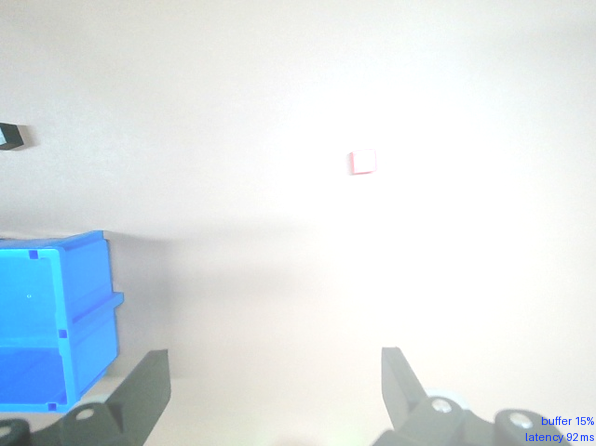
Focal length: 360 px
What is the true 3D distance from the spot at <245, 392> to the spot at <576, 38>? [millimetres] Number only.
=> 806
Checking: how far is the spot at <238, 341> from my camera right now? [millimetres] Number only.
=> 654
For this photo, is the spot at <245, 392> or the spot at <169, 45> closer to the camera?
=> spot at <169, 45>
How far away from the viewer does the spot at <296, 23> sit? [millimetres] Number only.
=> 567
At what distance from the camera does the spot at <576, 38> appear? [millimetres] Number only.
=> 549
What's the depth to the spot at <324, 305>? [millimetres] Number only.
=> 636
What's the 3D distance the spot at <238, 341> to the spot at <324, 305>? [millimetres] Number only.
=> 171
